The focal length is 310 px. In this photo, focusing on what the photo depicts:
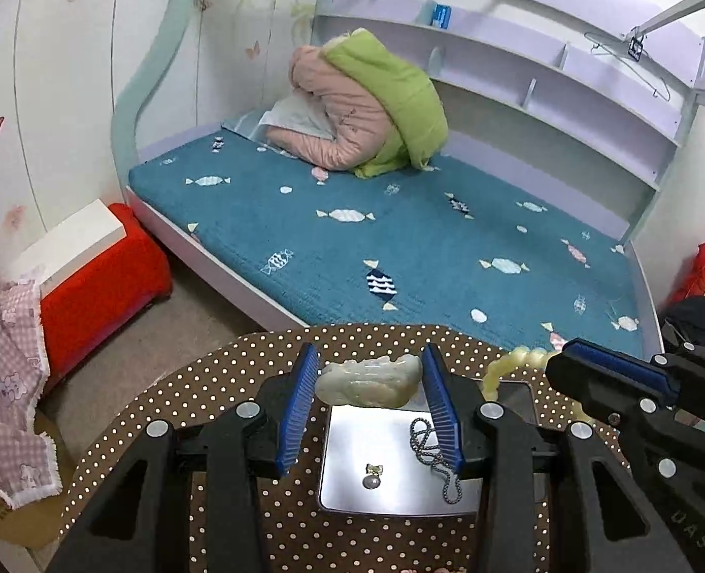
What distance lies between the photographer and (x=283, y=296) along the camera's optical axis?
0.695 metres

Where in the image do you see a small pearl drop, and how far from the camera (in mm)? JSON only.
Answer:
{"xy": [372, 479], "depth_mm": 199}

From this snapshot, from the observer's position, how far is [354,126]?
986 millimetres

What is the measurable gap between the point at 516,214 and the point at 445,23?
3.081 feet

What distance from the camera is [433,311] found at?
707mm

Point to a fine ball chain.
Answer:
(435, 459)

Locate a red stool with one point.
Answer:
(100,281)

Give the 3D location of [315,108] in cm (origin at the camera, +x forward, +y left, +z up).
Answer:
(105.7, 15.1, 68.0)

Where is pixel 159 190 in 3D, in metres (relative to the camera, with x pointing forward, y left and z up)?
(0.895, 0.675, 0.324)

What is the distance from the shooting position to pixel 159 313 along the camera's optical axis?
1.054 metres

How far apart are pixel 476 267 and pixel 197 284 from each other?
1.059 metres

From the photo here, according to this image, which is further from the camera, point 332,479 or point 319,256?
point 319,256

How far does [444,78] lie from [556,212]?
808mm

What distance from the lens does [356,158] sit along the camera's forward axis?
41.45 inches

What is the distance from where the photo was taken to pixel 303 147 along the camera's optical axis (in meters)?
1.102

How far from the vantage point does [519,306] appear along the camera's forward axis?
0.751m

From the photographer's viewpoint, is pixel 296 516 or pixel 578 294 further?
pixel 578 294

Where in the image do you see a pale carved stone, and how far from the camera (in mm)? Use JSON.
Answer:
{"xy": [369, 382], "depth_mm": 109}

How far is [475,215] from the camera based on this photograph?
1042 mm

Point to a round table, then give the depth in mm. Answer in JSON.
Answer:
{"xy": [166, 403], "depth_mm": 214}

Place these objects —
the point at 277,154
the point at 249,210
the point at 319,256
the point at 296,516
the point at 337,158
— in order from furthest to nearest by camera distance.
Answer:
the point at 277,154
the point at 337,158
the point at 249,210
the point at 319,256
the point at 296,516

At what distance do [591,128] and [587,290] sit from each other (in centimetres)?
73.3

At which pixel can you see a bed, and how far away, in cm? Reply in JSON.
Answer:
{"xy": [420, 250], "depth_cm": 85.6}
